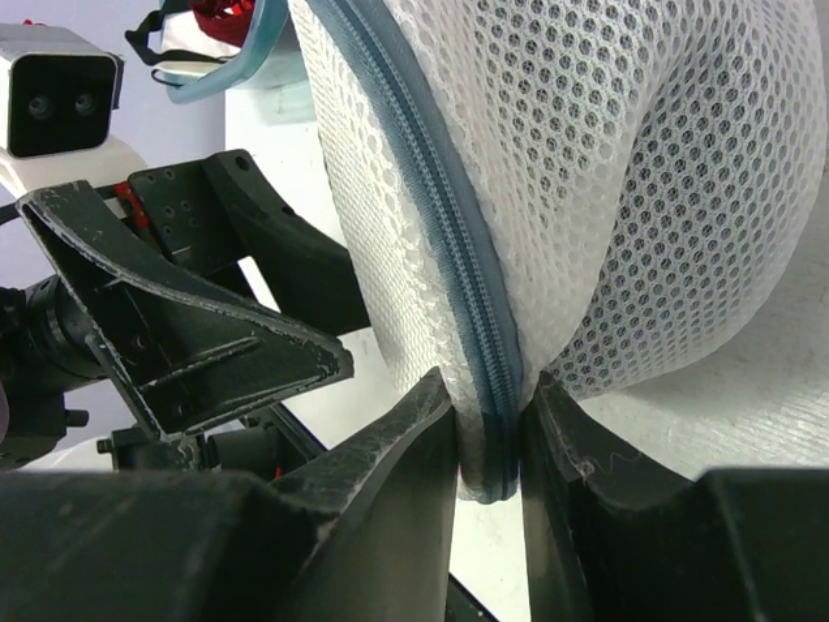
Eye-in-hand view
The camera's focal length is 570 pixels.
Which side of the gripper jaws is the fabric at (631, 106) on in the image, right or left?
right

Tell me whether the fabric at (631, 106) needs to go down or up in the image to reach the grey-blue zipper tape at (463, 224).
down

Looking at the picture, would you say the grey-blue zipper tape at (463, 224) is left or right of the fabric at (631, 106)?
left

Determine whether a 1 centimeter forward translation of the gripper moves the fingertips beyond the point level with the fabric at (631, 106). (Y/N)
N

